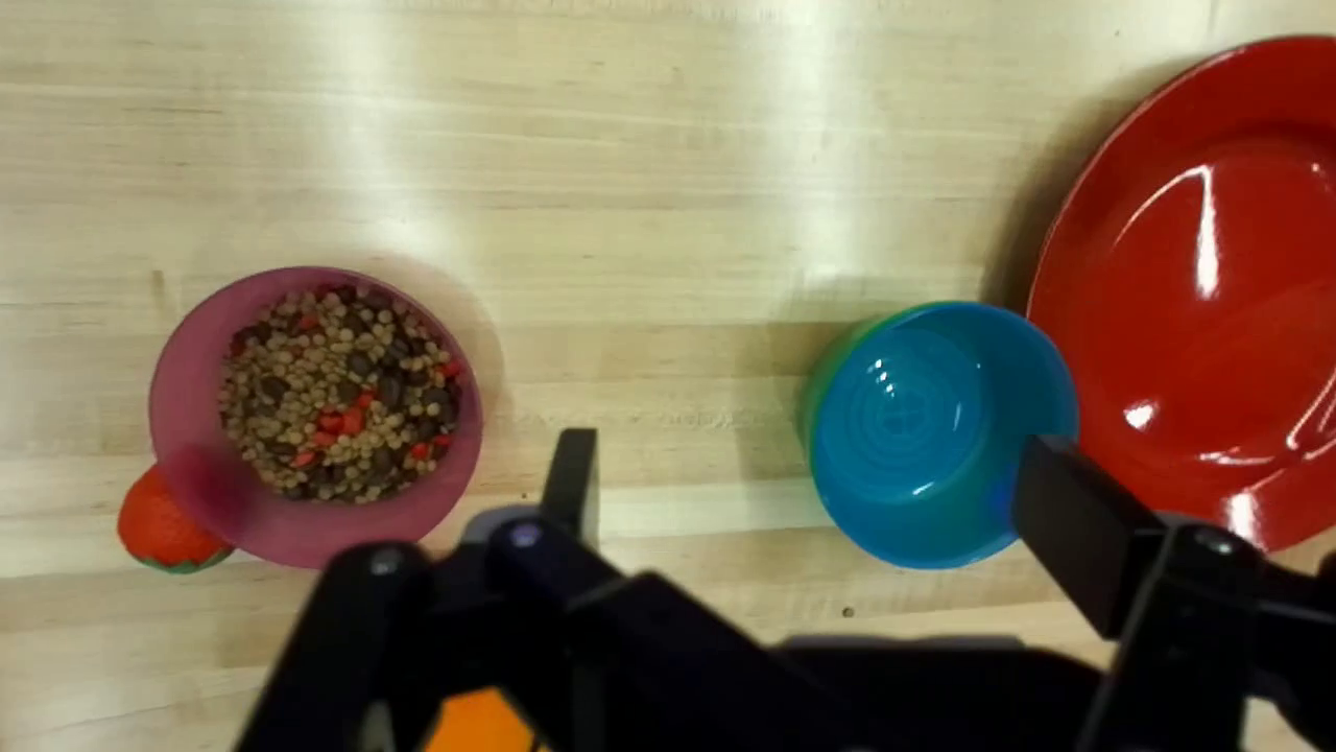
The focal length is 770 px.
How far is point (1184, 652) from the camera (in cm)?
8.5
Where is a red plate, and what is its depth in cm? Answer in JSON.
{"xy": [1200, 314], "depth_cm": 38.2}
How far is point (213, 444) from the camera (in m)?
0.304
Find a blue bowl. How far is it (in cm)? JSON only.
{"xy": [903, 418], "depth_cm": 36.4}
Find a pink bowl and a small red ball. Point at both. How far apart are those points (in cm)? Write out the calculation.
Pink bowl: pixel (193, 391), depth ≈ 29.4 cm
Small red ball: pixel (168, 522), depth ≈ 29.6 cm
Difference across the image ≈ 5.2 cm
Depth difference = 29.6 - 29.4 = 0.2 cm
Straight-line distance = √(difference across the image² + depth difference²) = √(5.2² + 0.2²) = 5.2 cm
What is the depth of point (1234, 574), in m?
0.106
